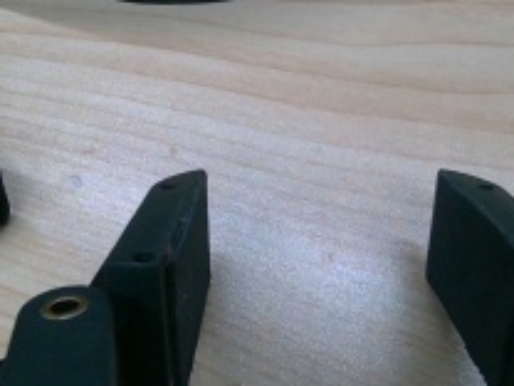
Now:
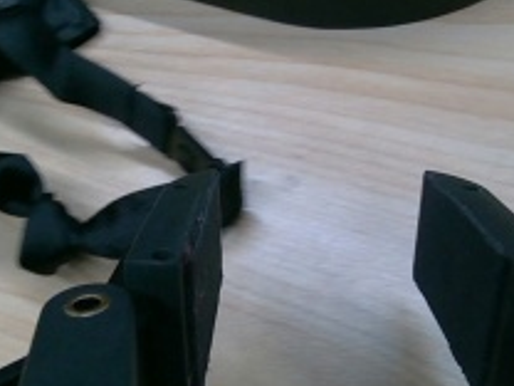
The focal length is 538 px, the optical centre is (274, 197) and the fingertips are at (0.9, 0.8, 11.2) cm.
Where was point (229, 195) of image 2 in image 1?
out of view
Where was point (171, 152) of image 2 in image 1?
out of view
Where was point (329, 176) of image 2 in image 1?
[119, 175]
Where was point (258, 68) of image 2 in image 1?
[57, 46]
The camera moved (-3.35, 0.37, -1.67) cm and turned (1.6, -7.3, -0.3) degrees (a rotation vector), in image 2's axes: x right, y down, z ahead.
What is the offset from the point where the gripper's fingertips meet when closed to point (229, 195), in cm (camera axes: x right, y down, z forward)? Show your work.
Same point in image 1: out of view, so can't triangulate
Depth by eye ~ 13.2 cm
Right of the camera = (x - centre x) * depth / focal length = (229 - 274) * 13.2 / 538 = -1.1 cm
Down from the camera = (y - centre y) * depth / focal length = (195 - 197) * 13.2 / 538 = 0.0 cm
From the fingertips = (right, down, depth) - fingertips = (-1.1, 0.0, 13.2) - (0.9, 0.8, 11.2) = (-2.0, -0.8, 2.0) cm
Would the fingertips close on that exact spot? no
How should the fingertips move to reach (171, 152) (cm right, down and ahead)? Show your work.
Same point in image 1: out of view, so can't triangulate
Depth by eye ~ 14.3 cm
Right of the camera = (x - centre x) * depth / focal length = (171 - 274) * 14.3 / 538 = -2.7 cm
Down from the camera = (y - centre y) * depth / focal length = (152 - 197) * 14.3 / 538 = -1.2 cm
From the fingertips = (right, down, depth) - fingertips = (-2.7, -1.2, 14.3) - (0.9, 0.8, 11.2) = (-3.6, -2.0, 3.1) cm
Would the fingertips close on that exact spot? no
